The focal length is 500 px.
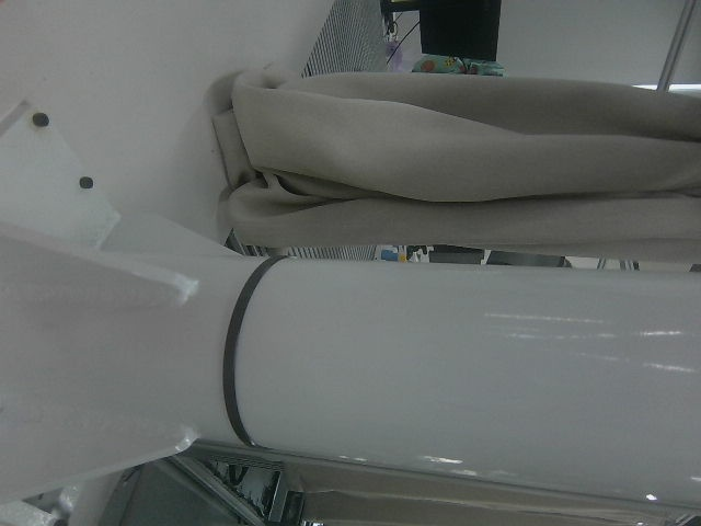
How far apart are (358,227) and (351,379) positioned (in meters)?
0.390

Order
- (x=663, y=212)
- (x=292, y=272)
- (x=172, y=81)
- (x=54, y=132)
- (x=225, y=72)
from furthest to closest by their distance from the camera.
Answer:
(x=225, y=72) → (x=663, y=212) → (x=172, y=81) → (x=54, y=132) → (x=292, y=272)

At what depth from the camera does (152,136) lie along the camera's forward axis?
1.678 ft

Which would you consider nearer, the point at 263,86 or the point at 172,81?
the point at 172,81

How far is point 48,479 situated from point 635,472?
31.3 centimetres

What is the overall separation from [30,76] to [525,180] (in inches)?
19.30

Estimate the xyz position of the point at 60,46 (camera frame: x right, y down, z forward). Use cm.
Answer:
(-22.7, -16.6, 39.1)

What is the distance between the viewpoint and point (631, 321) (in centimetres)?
24.1

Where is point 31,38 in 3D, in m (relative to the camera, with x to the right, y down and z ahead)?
(-0.233, -0.160, 0.362)

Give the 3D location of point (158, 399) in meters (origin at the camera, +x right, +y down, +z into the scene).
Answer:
(-0.111, 0.079, 0.289)

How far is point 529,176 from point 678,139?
0.201 m

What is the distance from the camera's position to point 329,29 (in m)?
1.097

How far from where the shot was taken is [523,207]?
2.015 ft

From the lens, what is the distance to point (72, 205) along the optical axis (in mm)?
399

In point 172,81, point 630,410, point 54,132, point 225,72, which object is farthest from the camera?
point 225,72

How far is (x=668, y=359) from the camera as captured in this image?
228mm

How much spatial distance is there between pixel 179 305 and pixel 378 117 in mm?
381

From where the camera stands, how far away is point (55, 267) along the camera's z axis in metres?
0.296

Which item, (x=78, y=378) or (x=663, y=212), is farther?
(x=663, y=212)

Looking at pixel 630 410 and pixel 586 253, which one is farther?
pixel 586 253

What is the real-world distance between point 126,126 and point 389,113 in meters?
0.287

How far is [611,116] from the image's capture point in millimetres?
617

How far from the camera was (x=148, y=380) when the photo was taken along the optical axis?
0.288 m
